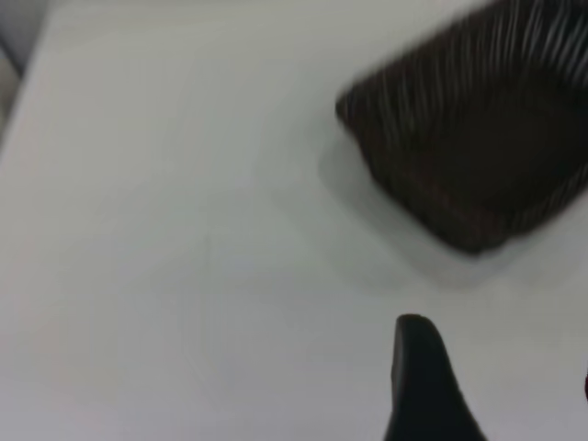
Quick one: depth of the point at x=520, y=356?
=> 45.2 cm
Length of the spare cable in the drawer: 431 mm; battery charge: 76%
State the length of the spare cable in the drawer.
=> The spare cable in the drawer is 431 mm long.
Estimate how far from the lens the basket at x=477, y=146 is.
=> 54.2 cm
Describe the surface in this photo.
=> A plain white tabletop
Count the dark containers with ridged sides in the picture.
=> There is one dark container with ridged sides.
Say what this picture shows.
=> A blurry close view shows a dark, ridged basket on a white surface, with a black gripper finger at the bottom edge.
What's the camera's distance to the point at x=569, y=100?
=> 55.7 cm
